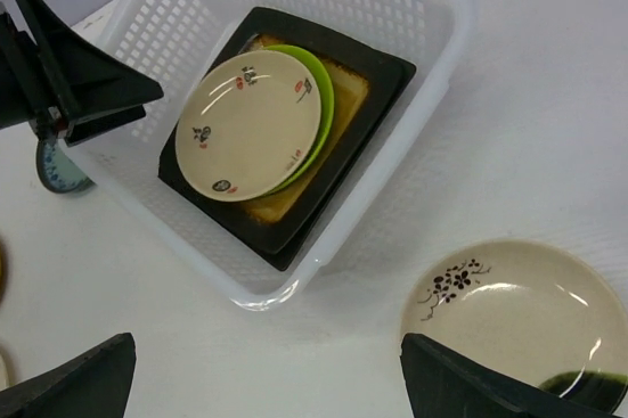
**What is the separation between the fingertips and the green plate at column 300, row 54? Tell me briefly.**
Close to 343 mm.

